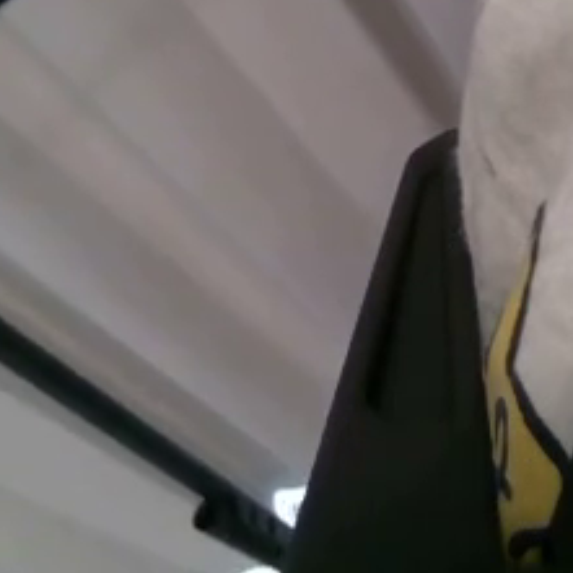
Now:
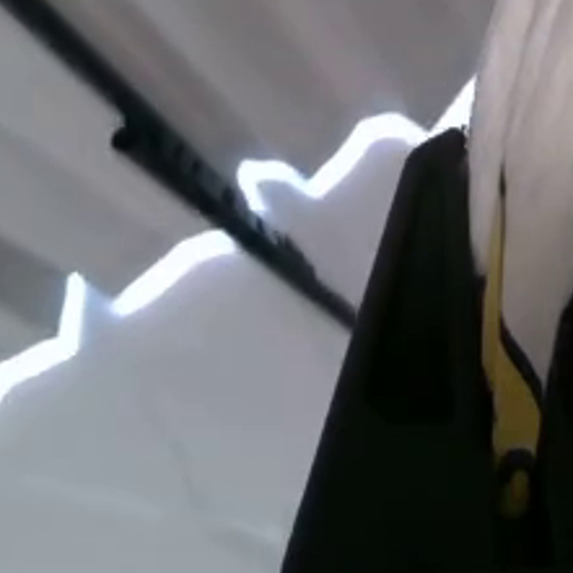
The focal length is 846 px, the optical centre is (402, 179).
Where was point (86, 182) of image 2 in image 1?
[148, 571]
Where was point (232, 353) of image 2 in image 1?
out of view
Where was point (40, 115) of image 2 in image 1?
[96, 515]
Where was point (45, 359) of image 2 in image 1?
out of view
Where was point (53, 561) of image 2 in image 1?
out of view
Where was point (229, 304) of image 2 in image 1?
out of view
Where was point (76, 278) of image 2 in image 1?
out of view
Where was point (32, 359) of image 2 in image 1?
out of view
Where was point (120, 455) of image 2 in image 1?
out of view
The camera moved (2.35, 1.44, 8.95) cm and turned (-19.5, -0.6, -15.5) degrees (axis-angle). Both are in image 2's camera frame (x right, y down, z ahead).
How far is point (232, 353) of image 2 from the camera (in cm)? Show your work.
In image 1: out of view, so can't triangulate
Estimated depth: about 123.3 cm
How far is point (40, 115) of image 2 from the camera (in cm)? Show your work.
In image 1: (96, 515)
Lens distortion: small
Corrected for the turn = (96, 515) rotated by (19.5, 0.6, 15.5) degrees = (86, 128)
Parallax in x = 86 - 40 = 46 px
Pixels from centre = 86 - 402 = -316 px
Depth = (focal length * move right - pixels from centre * move ahead) / parallax = (846 * 2.35 - (-316) * 8.95) / 46 = (1988.1 - (-2828.2)) / 46 = 4816.3 / 46 = 104.7 cm
